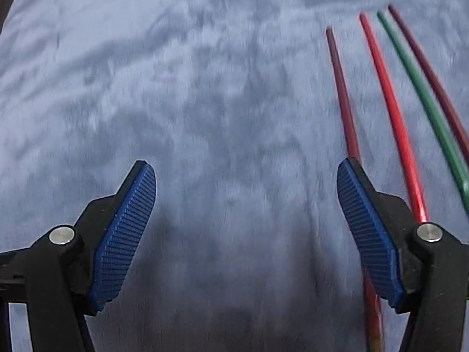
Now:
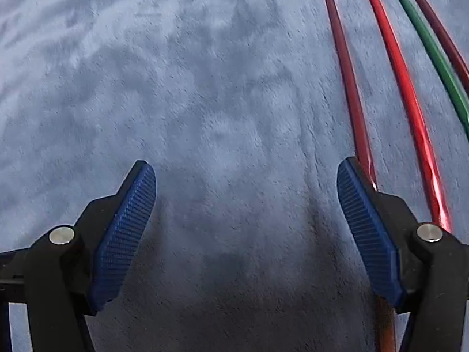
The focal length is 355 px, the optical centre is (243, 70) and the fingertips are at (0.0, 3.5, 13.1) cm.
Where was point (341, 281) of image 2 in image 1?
[338, 332]
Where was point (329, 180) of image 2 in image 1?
[331, 241]
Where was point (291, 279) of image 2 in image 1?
[293, 330]
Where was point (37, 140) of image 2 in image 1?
[59, 197]
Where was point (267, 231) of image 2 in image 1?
[274, 288]
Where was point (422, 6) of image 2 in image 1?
[425, 69]
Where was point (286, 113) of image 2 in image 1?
[294, 181]
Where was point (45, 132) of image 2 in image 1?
[66, 190]
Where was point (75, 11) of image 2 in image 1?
[92, 69]
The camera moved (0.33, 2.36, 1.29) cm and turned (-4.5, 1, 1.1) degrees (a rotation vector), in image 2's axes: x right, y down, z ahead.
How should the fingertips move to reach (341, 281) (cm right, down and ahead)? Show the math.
Same point in image 1: (338, 332)
Lens distortion: too large to triangulate
Depth by eye ≈ 13.3 cm
Right of the camera ≈ 4.3 cm
Down from the camera ≈ 9.4 cm
From the fingertips = (right, down, depth) − fingertips = (4.3, 9.4, 13.3) − (0.0, 3.5, 13.1) = (4.3, 5.9, 0.2) cm
Between the fingers? no
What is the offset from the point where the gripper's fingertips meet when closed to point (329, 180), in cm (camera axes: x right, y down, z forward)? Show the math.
Same point in image 1: (331, 241)
Lens distortion: too large to triangulate
Depth by eye ≈ 16.0 cm
Right of the camera ≈ 4.1 cm
Down from the camera ≈ 5.2 cm
From the fingertips = (right, down, depth) − fingertips = (4.1, 5.2, 16.0) − (0.0, 3.5, 13.1) = (4.1, 1.7, 2.9) cm
Between the fingers? no
